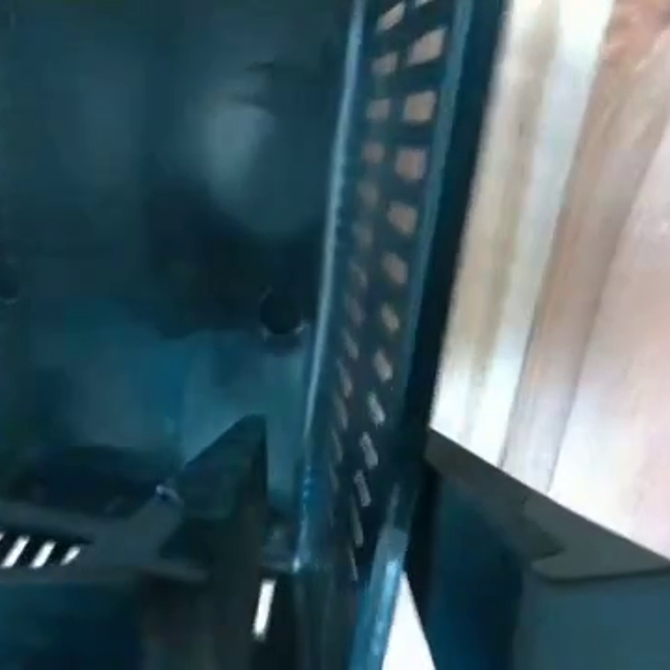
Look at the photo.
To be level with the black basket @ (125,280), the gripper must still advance 2.9 centimetres.
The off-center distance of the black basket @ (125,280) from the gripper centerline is 4.3 centimetres left.
